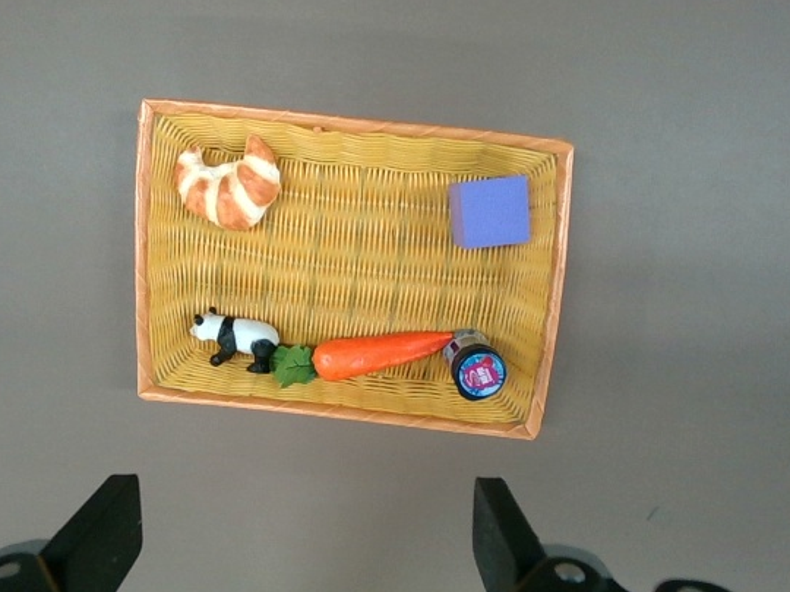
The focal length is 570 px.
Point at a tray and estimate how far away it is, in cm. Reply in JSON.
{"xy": [354, 262], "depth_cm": 58.6}
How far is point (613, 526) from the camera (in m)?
0.627
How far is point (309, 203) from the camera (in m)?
0.579
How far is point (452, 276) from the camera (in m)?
0.582
